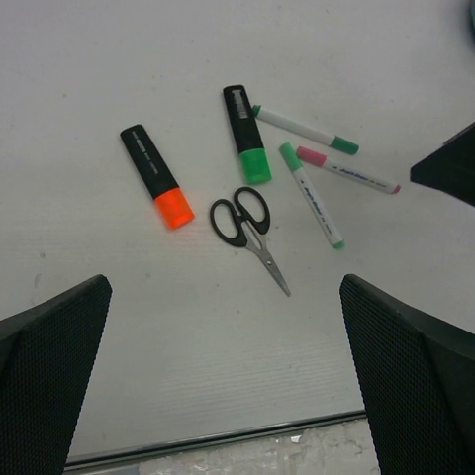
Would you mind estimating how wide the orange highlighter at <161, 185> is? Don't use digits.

Twenty-six millimetres

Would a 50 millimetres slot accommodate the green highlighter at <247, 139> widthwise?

Yes

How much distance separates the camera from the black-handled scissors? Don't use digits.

Three hundred eighty millimetres

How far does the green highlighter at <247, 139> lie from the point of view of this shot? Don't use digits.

Three hundred eighty-one millimetres

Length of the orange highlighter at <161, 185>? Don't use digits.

One hundred five millimetres

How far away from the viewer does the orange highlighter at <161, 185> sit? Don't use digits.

Three hundred fifty-four millimetres

